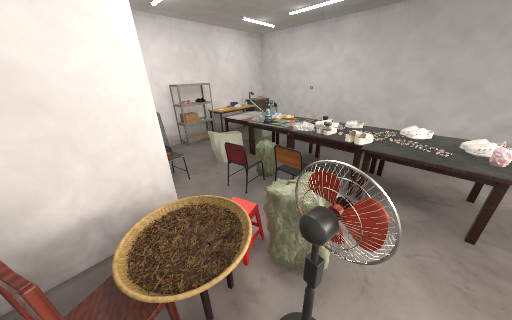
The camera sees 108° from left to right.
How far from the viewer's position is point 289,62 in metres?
5.894

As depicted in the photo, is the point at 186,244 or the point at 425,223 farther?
the point at 425,223

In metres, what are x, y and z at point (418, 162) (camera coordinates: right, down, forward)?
(1.610, 0.025, 1.847)

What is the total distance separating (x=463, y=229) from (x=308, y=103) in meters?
4.674

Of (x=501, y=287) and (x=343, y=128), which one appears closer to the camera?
(x=501, y=287)

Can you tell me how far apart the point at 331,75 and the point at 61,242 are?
19.746 feet

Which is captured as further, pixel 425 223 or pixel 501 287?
pixel 425 223

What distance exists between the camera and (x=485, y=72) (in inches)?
133.86

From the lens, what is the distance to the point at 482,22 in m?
3.253

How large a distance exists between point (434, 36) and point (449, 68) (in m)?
0.697

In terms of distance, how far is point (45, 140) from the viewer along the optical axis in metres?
1.344

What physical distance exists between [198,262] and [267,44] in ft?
22.360

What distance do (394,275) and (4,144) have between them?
9.997ft

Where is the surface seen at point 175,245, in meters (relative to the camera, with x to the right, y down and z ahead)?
(-0.540, 0.574, 1.250)

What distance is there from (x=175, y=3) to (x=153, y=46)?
3.542 feet

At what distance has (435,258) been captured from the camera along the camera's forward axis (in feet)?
5.642

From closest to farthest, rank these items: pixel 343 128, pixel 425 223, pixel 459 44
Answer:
1. pixel 425 223
2. pixel 343 128
3. pixel 459 44

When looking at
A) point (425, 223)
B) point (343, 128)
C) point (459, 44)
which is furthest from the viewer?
point (459, 44)

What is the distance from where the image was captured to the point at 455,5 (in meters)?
3.390

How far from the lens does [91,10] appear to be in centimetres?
134.9

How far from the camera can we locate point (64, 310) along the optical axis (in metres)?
1.430

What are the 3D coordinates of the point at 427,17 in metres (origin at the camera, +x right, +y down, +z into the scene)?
(3.369, -2.799, 3.661)

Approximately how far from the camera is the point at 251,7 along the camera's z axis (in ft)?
12.534
